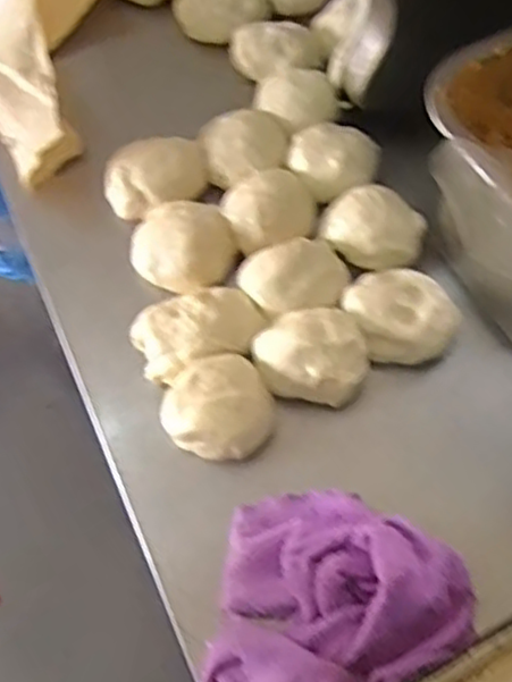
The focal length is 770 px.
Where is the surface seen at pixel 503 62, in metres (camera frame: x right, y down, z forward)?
(0.157, -0.176, 0.484)

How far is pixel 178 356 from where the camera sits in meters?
0.534

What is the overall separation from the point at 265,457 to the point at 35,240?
10.99 inches

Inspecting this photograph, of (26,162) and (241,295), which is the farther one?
(26,162)

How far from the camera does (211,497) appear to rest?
1.655ft

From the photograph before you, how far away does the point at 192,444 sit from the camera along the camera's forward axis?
50.9cm

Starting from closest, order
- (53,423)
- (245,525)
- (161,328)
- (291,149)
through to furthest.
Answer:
(245,525), (161,328), (291,149), (53,423)

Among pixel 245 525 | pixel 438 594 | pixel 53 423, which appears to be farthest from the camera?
pixel 53 423

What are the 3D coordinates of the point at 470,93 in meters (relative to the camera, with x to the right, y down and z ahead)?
(0.136, -0.157, 0.486)

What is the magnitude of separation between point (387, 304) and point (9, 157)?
13.18 inches

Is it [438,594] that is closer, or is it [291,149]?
[438,594]

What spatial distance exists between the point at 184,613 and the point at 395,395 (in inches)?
8.06

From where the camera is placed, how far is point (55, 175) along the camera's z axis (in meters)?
0.660

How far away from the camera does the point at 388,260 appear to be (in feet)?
1.857

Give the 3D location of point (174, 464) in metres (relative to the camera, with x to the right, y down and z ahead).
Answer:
(-0.055, 0.084, 0.527)

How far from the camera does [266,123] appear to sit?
62.9 centimetres

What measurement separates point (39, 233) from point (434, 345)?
337 millimetres

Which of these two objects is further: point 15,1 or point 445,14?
point 15,1

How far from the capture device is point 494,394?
21.14 inches

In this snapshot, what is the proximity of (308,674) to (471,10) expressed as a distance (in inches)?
18.78

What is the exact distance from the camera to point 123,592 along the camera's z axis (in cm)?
132.4

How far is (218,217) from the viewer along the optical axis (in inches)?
23.11

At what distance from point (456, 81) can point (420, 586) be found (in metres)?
0.303
